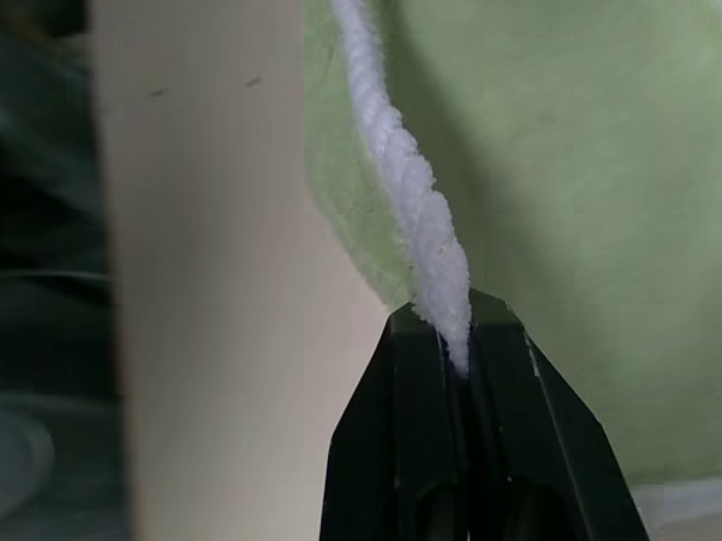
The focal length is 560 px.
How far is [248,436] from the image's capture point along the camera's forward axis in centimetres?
17.3

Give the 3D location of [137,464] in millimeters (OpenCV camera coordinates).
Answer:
(-68, 59, 171)

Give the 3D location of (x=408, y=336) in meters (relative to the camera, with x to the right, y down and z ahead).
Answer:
(0.006, 0.009, 0.074)

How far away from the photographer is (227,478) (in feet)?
0.552

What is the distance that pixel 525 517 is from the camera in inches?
2.30

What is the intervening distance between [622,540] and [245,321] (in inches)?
5.76

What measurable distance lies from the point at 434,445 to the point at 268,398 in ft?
0.404

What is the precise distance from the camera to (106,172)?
0.210 m

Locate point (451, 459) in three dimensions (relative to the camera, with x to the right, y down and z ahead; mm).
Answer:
(10, 21, 59)

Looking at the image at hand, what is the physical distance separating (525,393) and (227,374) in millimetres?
132

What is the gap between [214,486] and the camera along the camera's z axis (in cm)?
16.8

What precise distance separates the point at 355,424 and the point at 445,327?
0.019 m

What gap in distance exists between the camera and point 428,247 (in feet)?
0.277

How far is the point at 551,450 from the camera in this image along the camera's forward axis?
0.060m

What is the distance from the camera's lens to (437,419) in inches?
2.50

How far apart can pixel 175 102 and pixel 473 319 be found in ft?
0.592

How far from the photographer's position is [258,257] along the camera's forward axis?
19.1 centimetres
